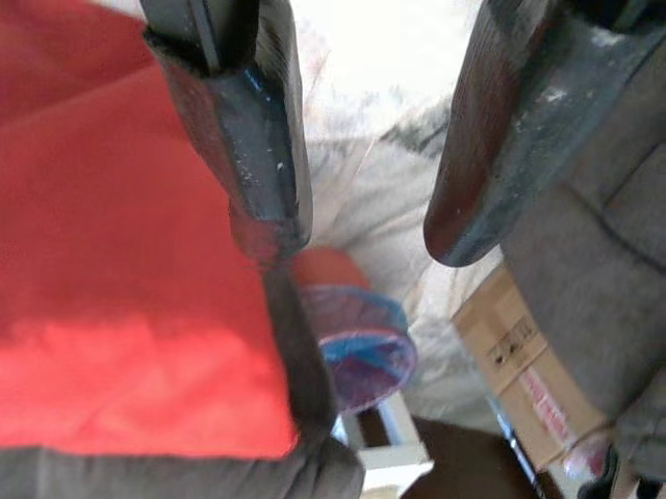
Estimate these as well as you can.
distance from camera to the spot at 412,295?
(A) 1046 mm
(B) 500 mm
(A) 1046 mm

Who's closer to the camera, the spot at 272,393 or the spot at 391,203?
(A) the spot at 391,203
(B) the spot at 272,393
(B) the spot at 272,393

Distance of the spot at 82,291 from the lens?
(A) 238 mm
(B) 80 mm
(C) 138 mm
(A) 238 mm

